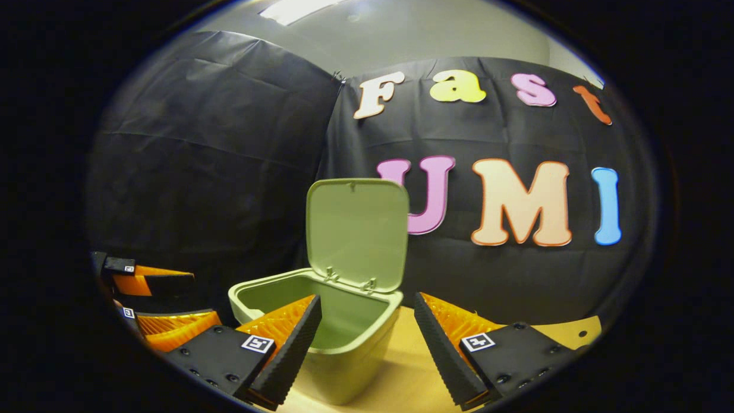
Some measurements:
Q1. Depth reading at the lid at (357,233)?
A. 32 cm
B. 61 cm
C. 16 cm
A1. A.

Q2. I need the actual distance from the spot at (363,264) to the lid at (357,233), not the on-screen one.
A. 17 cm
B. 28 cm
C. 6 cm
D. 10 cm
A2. C.

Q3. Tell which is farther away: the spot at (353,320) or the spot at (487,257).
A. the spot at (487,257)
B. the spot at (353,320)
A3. A.

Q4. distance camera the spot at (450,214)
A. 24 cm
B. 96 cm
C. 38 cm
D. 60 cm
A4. D.

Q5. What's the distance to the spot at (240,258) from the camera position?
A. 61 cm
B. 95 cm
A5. A.

